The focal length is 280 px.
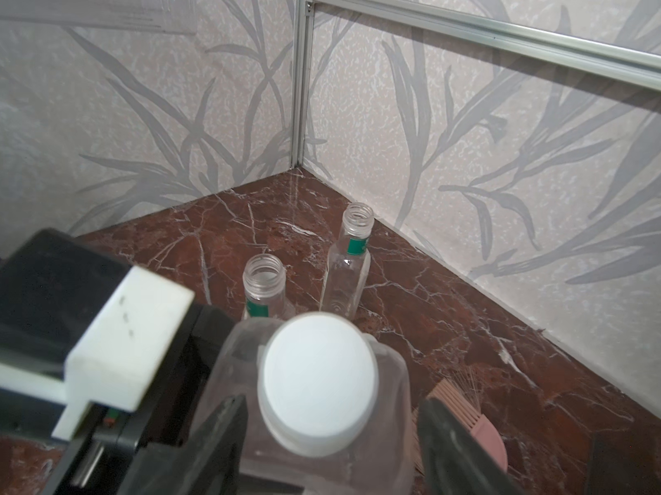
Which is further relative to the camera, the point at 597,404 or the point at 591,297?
the point at 591,297

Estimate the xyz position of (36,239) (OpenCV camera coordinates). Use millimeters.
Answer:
(-82, -2, 77)

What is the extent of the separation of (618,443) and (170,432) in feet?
1.928

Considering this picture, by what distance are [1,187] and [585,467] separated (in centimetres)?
98.9

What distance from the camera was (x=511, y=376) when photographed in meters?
0.451

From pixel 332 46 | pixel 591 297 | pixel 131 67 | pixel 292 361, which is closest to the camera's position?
pixel 292 361

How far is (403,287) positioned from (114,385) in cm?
52.2

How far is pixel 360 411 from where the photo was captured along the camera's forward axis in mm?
82

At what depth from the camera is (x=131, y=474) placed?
0.365 ft

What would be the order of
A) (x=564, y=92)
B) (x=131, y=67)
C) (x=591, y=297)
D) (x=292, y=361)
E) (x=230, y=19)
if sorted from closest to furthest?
(x=292, y=361), (x=564, y=92), (x=591, y=297), (x=131, y=67), (x=230, y=19)

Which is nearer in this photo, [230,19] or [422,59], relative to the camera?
[422,59]

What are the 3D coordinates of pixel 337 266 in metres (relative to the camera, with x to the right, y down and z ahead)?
(0.009, 0.025, 0.394)

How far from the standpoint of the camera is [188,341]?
149 mm

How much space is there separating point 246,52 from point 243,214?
34.4 cm

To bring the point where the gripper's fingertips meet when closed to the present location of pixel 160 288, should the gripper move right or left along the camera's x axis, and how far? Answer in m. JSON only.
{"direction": "left", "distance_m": 0.055}

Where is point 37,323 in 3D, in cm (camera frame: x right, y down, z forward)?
(-7.3, 1.8, 6.9)

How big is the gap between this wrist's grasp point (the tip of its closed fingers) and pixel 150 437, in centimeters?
9.4

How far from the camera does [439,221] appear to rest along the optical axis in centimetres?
63.4

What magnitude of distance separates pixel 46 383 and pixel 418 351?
0.459m

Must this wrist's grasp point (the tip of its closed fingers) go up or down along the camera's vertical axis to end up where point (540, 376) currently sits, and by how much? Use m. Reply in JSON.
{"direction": "down", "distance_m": 0.148}

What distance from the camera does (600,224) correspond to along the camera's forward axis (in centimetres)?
44.2

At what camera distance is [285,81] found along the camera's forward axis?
2.425 ft

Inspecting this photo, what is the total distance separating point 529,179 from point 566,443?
0.382 meters

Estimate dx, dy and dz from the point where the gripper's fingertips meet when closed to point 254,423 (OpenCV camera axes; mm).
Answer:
(-29, 9, 7)

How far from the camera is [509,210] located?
526 millimetres

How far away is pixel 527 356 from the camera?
483mm

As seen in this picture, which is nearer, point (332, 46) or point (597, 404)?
point (597, 404)
